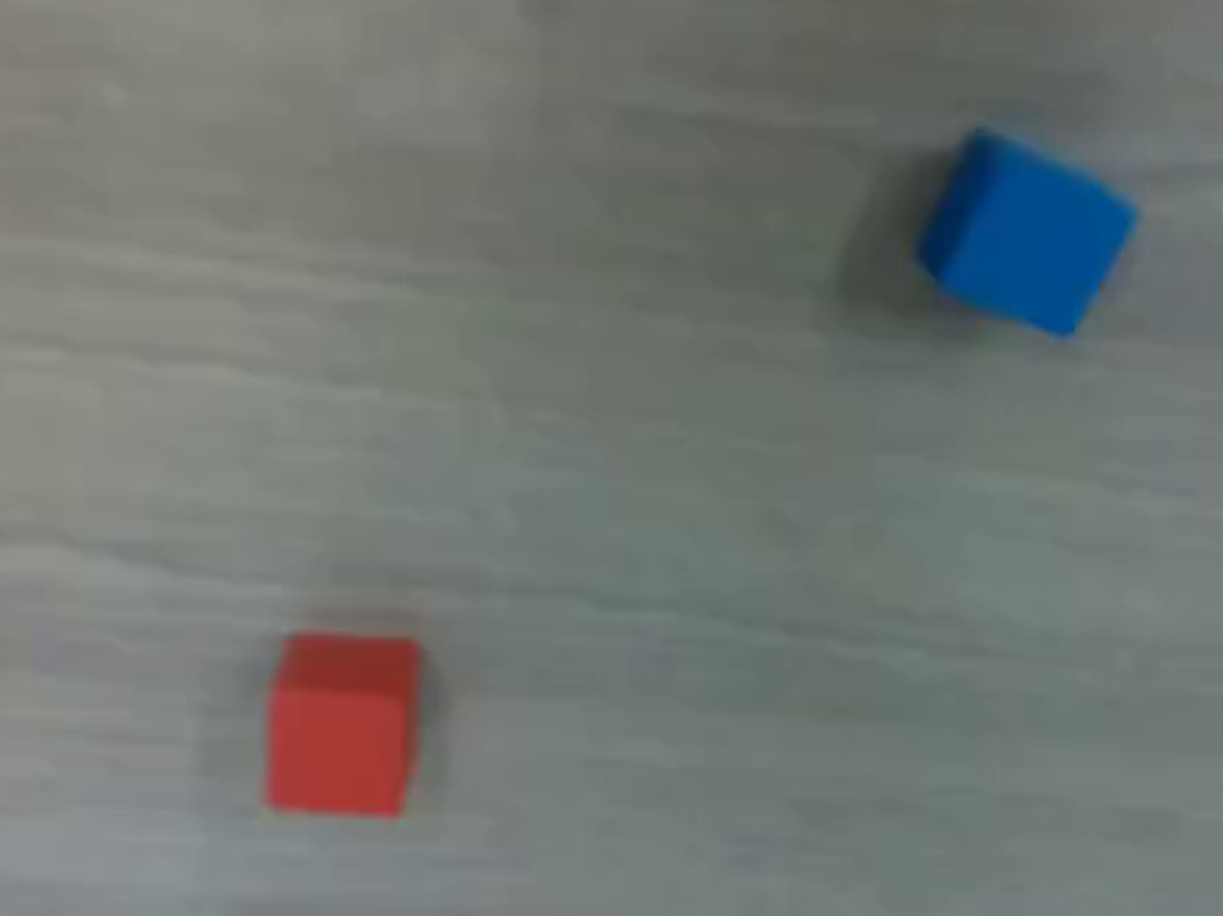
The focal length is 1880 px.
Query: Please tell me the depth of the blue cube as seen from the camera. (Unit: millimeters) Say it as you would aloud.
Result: three hundred seventeen millimetres
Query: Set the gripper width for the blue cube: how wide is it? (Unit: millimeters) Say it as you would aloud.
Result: thirty-two millimetres
